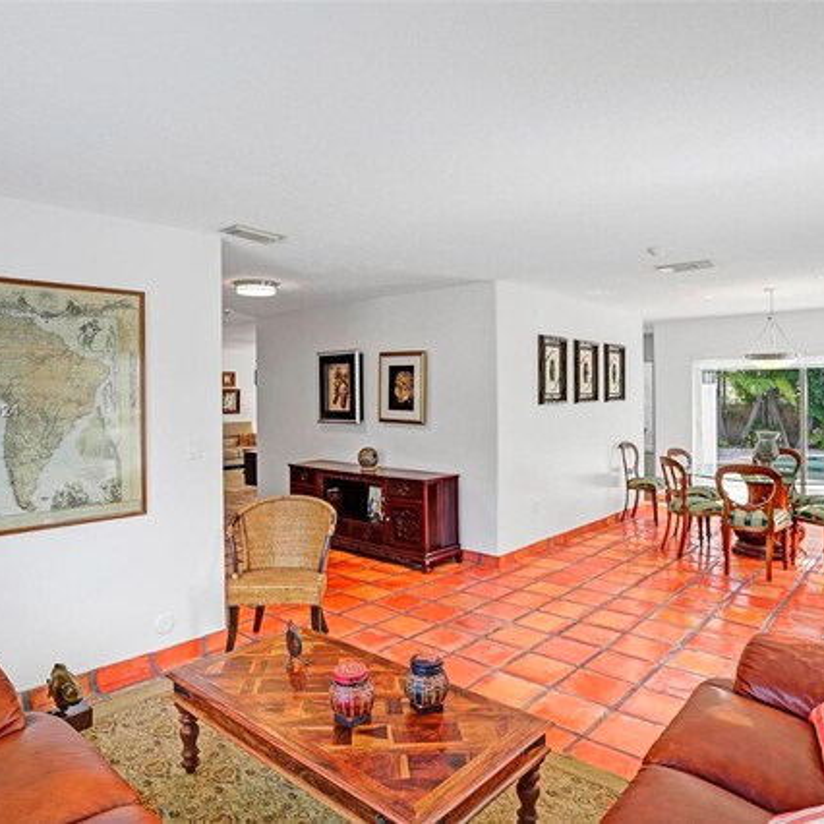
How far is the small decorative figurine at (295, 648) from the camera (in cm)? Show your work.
Edges: (292, 622), (295, 674)
Actual span ≈ 19.1 cm
Span in the image = √((295 − 292)² + (674 − 622)²) = 52 px
Focal length ≈ 630 px
Depth = focal length × actual span / span in the image = 630 × 19.1 / 52 = 231.4 cm
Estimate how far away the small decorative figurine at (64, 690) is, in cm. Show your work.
Edges: (54, 664), (74, 706)
Actual span ≈ 19.1 cm
Span in the image = √((74 − 54)² + (706 − 664)²) = 47 px
Depth = focal length × actual span / span in the image = 630 × 19.1 / 47 = 256.0 cm
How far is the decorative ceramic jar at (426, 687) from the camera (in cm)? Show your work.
Edges: (426, 655), (426, 713)
Actual span ≈ 18.2 cm
Span in the image = 713 − 655 = 58 px
Depth = focal length × actual span / span in the image = 630 × 18.2 / 58 = 197.7 cm
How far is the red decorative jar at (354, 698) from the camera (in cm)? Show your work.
Edges: (349, 659), (352, 728)
Actual span ≈ 20.7 cm
Span in the image = √((352 − 349)² + (728 − 659)²) = 69 px
Depth = focal length × actual span / span in the image = 630 × 20.7 / 69 = 189.0 cm
